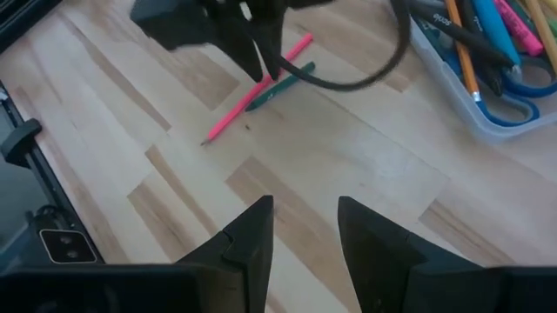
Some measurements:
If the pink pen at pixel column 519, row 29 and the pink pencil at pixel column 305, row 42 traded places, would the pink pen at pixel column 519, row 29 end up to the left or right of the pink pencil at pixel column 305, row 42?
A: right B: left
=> B: left
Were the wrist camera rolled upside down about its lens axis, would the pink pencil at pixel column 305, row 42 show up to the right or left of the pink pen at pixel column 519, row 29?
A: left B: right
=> B: right
